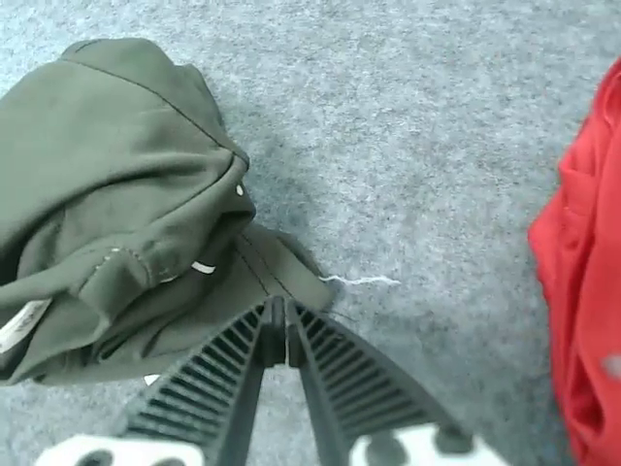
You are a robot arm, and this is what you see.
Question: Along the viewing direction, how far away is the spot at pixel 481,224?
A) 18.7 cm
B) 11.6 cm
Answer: A)

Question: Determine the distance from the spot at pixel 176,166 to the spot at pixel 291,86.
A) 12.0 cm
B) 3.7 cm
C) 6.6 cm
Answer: A)

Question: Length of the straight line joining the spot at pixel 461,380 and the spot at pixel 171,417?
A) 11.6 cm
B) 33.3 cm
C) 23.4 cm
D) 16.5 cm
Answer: A)

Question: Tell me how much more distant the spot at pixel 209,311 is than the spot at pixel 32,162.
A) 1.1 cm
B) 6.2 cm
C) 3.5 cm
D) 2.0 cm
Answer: C)

